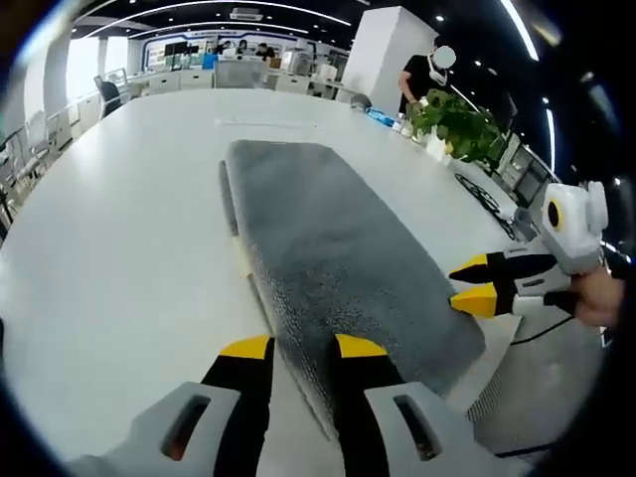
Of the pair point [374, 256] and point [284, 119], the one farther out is point [284, 119].
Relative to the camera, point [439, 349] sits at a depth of 0.125 metres.
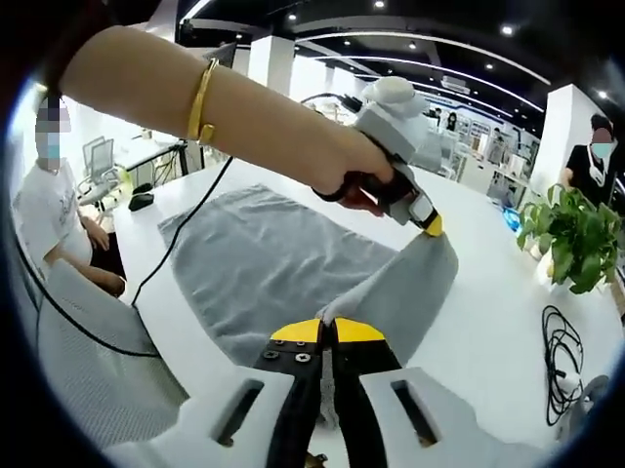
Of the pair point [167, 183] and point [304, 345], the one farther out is point [167, 183].
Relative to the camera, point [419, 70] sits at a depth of 4.550 metres.
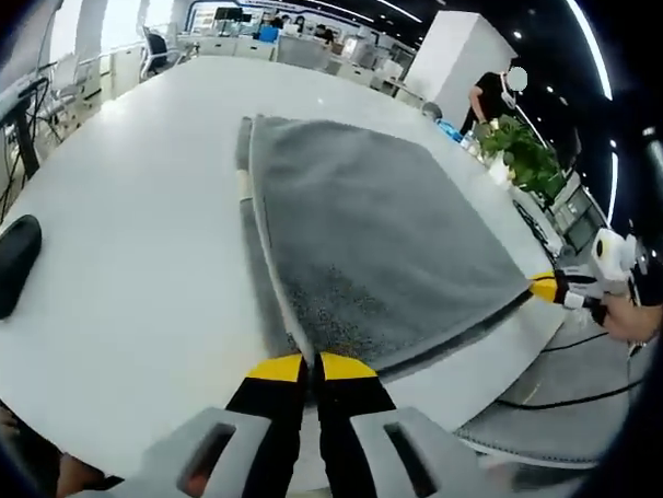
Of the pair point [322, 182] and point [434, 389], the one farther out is point [322, 182].
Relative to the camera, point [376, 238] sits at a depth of 0.189 metres.
